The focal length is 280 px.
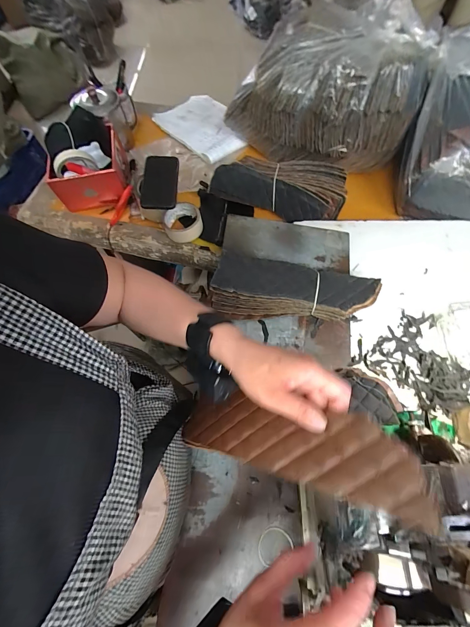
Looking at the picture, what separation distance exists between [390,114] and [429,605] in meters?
0.746

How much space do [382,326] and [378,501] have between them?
34.1 centimetres

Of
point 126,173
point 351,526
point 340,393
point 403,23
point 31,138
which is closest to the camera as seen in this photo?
point 340,393

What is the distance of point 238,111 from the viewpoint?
2.174 ft

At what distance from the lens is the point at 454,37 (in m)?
0.500

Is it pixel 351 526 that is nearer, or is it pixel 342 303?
pixel 351 526

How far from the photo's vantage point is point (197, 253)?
2.095ft

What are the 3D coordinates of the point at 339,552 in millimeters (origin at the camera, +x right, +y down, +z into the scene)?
(107, 244, 283)

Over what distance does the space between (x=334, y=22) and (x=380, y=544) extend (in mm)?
891

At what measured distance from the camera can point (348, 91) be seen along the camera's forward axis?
0.524 m

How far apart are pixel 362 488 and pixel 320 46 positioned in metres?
0.768

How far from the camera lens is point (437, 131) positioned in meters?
0.534

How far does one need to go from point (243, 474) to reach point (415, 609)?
22.5cm

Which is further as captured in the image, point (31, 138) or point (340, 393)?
point (31, 138)

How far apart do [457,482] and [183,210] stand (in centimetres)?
65.5

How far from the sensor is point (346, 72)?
50.6 centimetres

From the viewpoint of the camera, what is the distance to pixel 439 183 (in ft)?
1.790

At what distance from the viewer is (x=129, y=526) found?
216mm

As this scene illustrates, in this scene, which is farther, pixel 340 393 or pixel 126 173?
pixel 126 173

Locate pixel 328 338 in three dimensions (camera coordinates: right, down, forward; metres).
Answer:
(0.167, 0.044, 0.494)

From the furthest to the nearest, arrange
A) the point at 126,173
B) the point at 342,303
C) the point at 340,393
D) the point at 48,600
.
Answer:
the point at 126,173 → the point at 342,303 → the point at 340,393 → the point at 48,600

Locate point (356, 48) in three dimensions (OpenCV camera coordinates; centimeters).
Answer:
(23.2, -50.5, 52.8)

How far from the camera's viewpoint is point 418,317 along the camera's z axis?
498 millimetres
